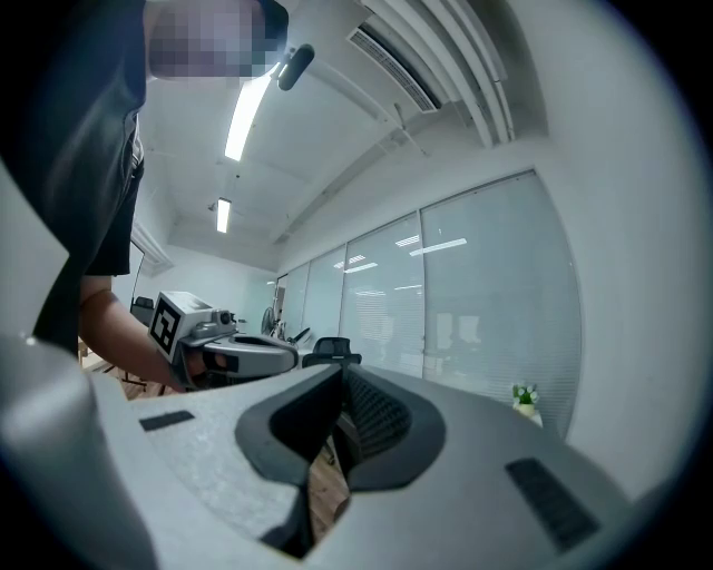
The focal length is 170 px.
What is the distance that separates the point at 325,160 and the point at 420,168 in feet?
4.488

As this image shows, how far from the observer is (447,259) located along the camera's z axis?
1239 millimetres

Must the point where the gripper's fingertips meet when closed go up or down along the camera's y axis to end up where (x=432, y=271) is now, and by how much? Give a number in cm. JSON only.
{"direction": "up", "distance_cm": 16.0}

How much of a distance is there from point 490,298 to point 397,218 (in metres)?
1.199

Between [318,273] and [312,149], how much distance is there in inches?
74.07

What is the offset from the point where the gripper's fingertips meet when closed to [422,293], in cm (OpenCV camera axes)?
(59.0, 2.6, 123.9)

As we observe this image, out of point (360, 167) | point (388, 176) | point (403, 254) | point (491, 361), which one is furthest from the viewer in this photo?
point (360, 167)

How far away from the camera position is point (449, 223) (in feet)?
4.162

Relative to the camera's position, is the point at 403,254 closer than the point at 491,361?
No

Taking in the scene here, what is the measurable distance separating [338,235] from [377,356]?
71.33 inches

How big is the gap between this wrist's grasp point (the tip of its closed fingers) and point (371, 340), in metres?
1.632

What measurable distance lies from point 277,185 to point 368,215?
1781mm

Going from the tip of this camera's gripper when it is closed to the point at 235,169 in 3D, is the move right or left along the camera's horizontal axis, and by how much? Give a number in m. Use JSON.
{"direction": "left", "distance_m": 1.909}

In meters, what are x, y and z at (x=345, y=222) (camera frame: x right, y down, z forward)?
(-0.110, -0.932, 2.435)

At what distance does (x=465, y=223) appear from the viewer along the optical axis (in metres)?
1.166

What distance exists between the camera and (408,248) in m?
1.543

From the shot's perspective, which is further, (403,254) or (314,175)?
(314,175)

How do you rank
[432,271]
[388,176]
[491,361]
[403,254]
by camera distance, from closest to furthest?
[491,361], [432,271], [403,254], [388,176]

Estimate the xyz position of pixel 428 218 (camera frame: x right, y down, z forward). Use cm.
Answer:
(70.0, -60.9, 143.3)

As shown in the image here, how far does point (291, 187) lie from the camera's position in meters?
2.611

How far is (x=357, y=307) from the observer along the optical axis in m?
1.906

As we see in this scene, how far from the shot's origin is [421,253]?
142.7cm

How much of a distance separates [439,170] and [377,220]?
0.883m

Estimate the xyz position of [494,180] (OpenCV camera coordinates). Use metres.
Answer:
(1.135, -0.832, 0.989)

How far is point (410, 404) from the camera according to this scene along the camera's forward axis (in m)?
0.061

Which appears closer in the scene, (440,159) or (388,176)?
(440,159)

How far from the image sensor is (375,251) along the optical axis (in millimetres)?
1869
